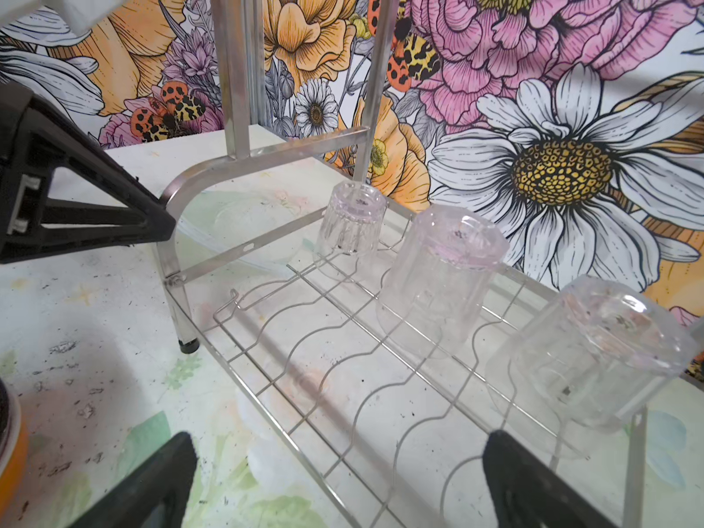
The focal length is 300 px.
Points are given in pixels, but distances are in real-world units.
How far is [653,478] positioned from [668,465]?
0.085 feet

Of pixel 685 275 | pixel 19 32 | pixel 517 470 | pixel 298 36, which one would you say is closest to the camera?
pixel 517 470

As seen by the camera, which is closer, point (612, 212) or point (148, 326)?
point (148, 326)

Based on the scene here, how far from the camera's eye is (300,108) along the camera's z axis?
0.655 m

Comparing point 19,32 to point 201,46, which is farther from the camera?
point 201,46

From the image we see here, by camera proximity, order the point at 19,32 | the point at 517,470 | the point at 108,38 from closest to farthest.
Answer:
the point at 517,470, the point at 19,32, the point at 108,38

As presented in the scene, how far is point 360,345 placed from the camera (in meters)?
0.302

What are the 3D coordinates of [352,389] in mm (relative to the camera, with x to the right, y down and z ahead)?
(0, 108, 265)

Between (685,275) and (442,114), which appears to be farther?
(442,114)

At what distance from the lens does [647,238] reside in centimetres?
36.0

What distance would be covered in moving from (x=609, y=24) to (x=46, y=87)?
752 millimetres

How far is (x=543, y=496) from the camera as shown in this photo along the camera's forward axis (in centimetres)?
6.5

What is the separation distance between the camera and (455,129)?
1.495 ft

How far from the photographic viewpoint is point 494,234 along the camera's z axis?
0.716 ft

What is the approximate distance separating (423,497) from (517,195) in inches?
14.89

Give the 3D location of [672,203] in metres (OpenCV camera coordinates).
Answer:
(0.343, -0.061, 0.337)

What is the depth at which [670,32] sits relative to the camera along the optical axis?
0.989 ft

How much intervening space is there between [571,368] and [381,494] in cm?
15.3

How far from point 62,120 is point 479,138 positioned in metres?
0.449

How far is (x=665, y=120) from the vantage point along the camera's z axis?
32.1 centimetres

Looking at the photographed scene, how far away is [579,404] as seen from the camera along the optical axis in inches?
7.42

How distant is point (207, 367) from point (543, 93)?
1.535 ft

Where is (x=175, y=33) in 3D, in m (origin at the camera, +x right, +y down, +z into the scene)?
(-0.328, -0.397, 0.556)
